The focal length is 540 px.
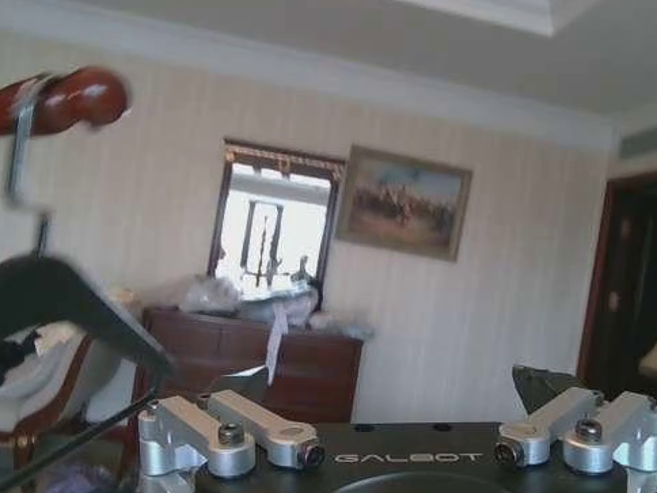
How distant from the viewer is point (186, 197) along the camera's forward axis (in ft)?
11.000

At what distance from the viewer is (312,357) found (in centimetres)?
291.3

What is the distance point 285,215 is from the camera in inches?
131.98

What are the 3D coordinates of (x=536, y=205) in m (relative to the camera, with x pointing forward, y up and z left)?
(3.533, 0.276, -1.412)

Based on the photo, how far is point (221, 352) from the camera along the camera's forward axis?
2872mm

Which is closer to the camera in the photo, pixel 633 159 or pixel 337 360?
pixel 337 360

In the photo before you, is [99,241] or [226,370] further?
[99,241]

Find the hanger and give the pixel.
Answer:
(35, 308)

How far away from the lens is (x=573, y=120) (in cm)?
354.9

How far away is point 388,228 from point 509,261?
2.812 ft

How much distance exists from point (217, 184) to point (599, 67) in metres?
2.292

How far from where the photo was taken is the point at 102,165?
10.876 ft

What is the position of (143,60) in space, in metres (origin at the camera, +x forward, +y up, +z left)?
(3.329, 1.130, 1.120)

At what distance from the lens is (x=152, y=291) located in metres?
3.179

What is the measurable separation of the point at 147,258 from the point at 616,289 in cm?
303.0

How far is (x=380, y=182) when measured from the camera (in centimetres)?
343.2

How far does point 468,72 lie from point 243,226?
166.3cm
